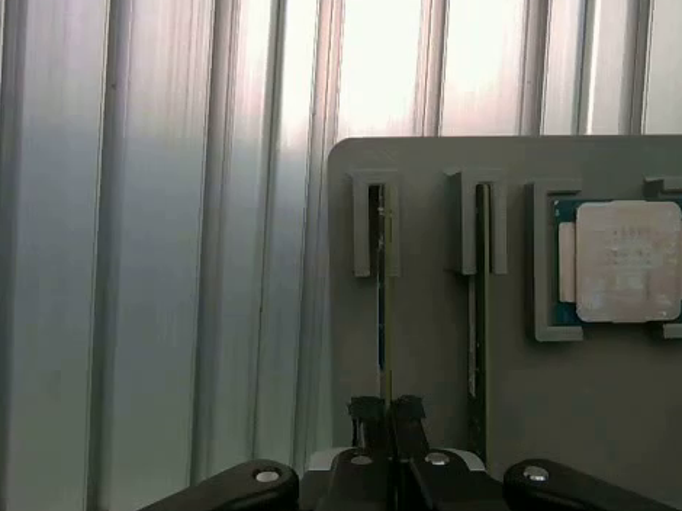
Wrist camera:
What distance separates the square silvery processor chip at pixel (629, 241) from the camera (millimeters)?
201 mm.
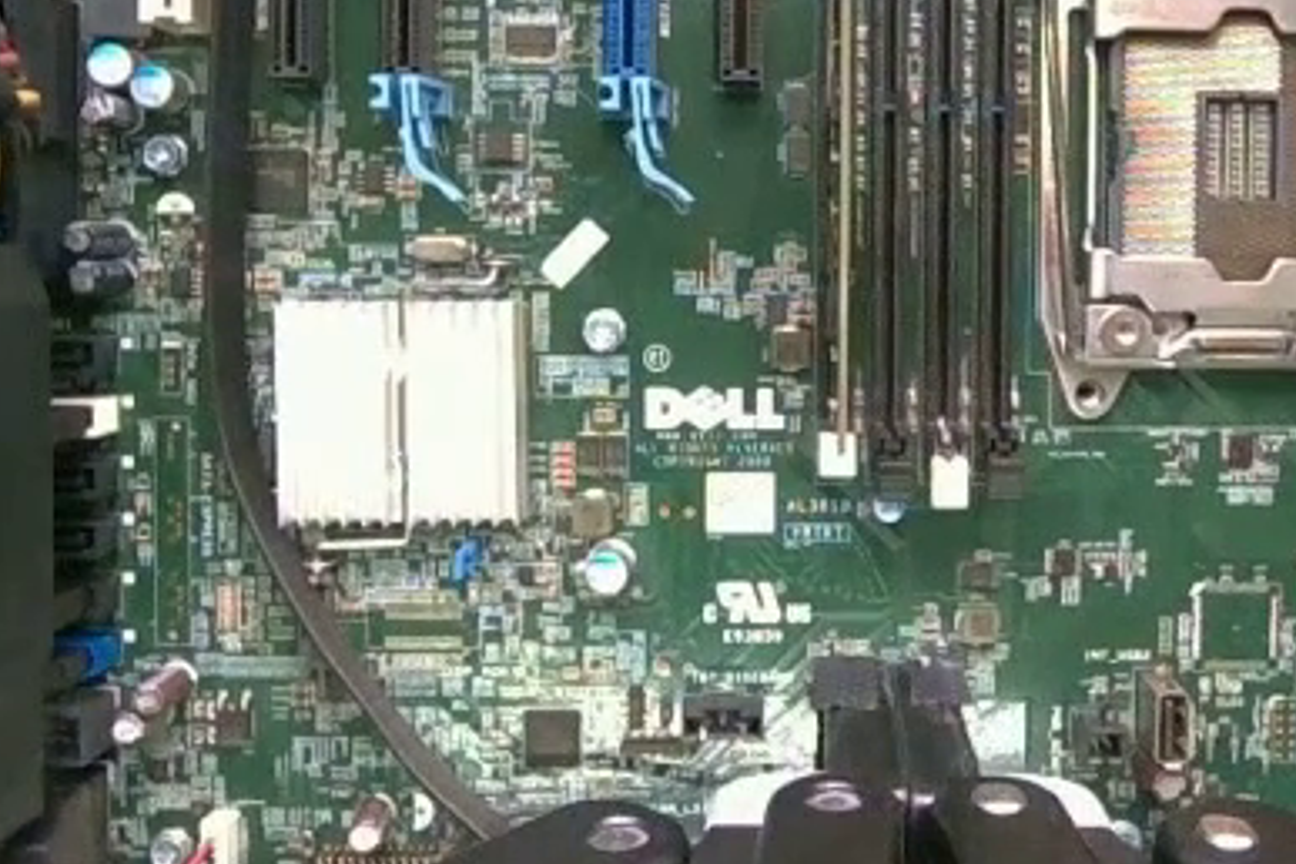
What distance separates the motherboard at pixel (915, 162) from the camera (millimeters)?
252 mm.
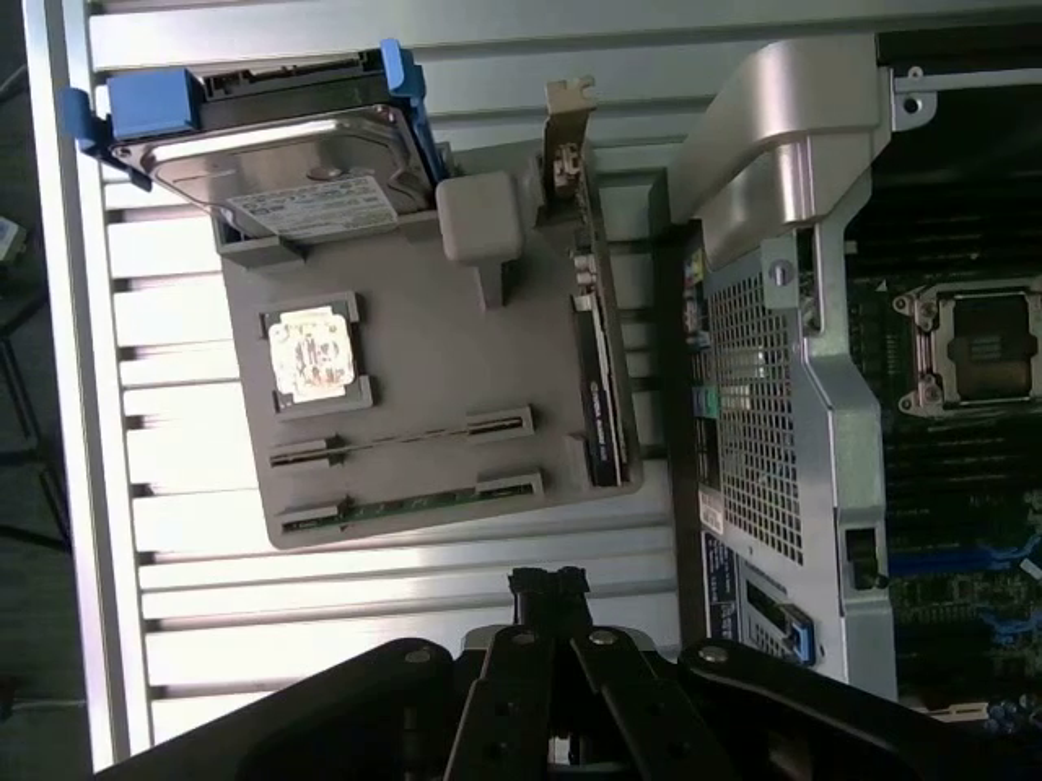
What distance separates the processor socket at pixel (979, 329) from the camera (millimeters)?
352 mm.
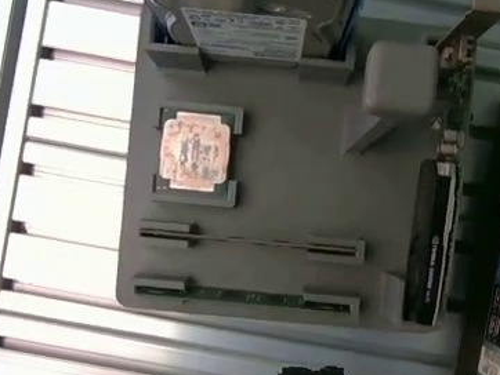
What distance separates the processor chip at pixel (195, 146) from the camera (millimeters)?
346 mm.
